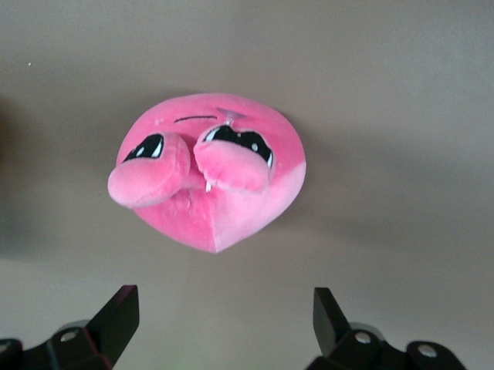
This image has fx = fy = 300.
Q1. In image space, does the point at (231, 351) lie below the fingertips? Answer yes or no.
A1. yes

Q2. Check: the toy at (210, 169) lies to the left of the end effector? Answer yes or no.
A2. yes

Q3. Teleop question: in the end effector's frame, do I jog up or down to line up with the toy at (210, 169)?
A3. up

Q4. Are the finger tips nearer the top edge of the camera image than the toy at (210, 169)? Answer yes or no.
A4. no

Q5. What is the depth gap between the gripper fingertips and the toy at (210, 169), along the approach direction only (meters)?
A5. 0.033

